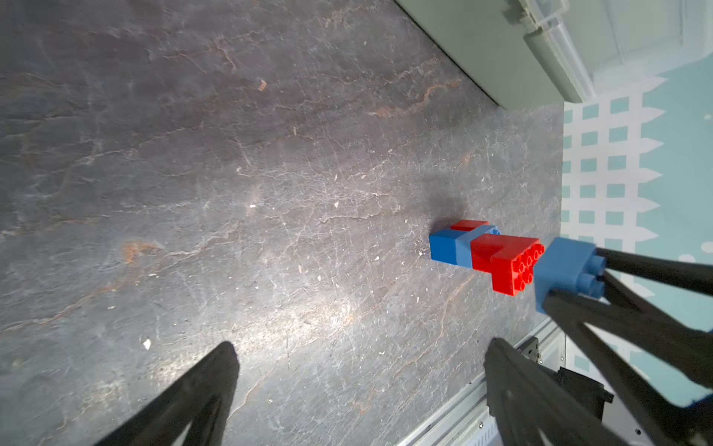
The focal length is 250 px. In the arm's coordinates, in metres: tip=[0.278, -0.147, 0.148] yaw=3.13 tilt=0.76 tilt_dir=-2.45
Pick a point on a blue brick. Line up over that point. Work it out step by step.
Blue brick: pixel (565, 270)
Where the gripper would land: (262, 282)
Gap right in the image ≈ 0.114 m
Gap up in the image ≈ 0.021 m
Image right, in the arm's axes = (cos(yaw), sin(yaw)) = (cos(3.13), sin(3.13)) = (-1.000, 0.012)
Image up, in the arm's axes = (-sin(yaw), cos(yaw)) = (-0.012, -1.000)
Move = gap right × image right + gap up × image up = 0.114 × (-1.000, 0.012) + 0.021 × (-0.012, -1.000) = (-0.114, -0.020) m
New position = tip + move = (0.278, -0.147) + (-0.114, -0.020) = (0.164, -0.167) m
Distance to move = √((-0.114)² + (-0.020)²) = 0.116 m
Lined up to begin with (within 0.02 m)? 0.116 ≥ 0.02, so no
